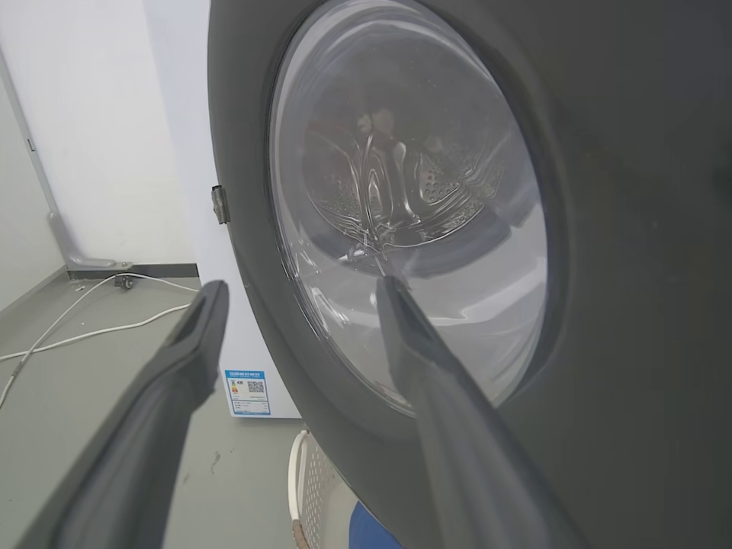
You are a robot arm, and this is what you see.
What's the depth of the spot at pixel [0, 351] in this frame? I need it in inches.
33.3 in

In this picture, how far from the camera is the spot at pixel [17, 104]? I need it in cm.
88.1 cm

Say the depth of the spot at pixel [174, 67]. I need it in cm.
38.7 cm

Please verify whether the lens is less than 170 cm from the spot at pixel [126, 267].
yes

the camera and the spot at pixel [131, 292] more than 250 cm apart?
no

